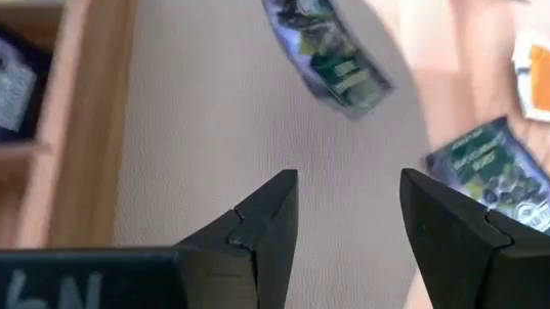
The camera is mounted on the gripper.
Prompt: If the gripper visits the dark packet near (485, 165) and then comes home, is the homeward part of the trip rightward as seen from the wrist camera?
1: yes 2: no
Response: 2

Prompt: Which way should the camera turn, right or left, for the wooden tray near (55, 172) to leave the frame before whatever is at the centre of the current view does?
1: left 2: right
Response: 2

